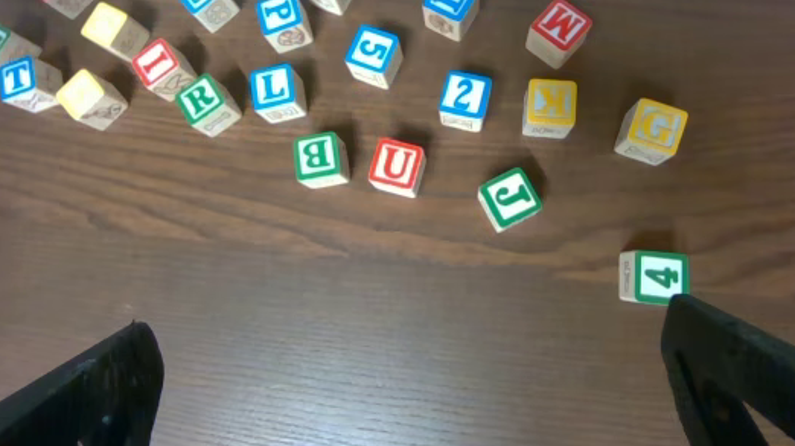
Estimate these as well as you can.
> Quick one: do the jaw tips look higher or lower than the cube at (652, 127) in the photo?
The jaw tips are lower in the photo.
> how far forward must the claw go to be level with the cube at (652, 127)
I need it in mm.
Only counting the approach direction, the cube at (652, 127) is forward of the fingertip plane by 221 mm.
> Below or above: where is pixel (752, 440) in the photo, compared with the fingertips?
Pixel (752, 440) appears below the fingertips in the photo.
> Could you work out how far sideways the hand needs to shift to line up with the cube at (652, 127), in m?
The arm's lateral step to align the jaws with the cube at (652, 127) is 0.159 m right.
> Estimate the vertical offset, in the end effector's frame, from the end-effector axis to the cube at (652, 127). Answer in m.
The up/down move of the end effector in its own frame that lines it up with the cube at (652, 127) is 0.032 m down.
